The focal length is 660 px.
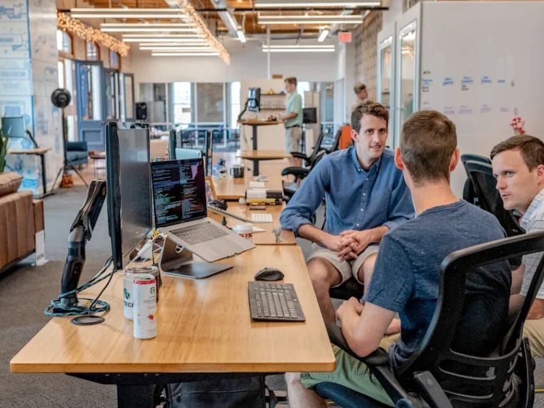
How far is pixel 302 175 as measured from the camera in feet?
21.5

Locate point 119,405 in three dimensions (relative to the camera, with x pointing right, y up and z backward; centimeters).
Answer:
(-37, -49, -160)

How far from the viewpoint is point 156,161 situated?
2.43 meters

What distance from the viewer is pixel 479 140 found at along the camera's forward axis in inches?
212

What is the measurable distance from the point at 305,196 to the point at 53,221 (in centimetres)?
540

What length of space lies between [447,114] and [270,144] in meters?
5.03

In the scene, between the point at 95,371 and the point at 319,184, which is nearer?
the point at 95,371

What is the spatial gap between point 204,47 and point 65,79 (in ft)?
11.8

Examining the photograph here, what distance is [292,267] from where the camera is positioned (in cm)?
244

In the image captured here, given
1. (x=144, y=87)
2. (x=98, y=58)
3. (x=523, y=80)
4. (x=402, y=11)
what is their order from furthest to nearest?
(x=144, y=87) → (x=98, y=58) → (x=402, y=11) → (x=523, y=80)

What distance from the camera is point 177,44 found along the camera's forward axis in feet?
53.0

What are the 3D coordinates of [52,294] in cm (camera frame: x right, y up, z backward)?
(-156, -65, -471)

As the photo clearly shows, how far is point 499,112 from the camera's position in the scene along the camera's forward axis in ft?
17.7

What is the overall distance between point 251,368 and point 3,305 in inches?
135

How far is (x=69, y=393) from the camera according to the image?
3.04 meters

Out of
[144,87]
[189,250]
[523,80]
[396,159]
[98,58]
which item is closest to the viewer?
[396,159]

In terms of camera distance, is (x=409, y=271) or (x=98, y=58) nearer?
(x=409, y=271)

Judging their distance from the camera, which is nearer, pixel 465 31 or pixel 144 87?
pixel 465 31

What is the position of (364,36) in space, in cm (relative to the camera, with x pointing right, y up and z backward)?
(229, 417, -1637)

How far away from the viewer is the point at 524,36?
5267mm

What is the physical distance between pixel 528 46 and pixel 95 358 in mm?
4761

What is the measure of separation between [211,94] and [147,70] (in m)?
2.15

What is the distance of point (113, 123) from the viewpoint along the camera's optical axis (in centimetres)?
196
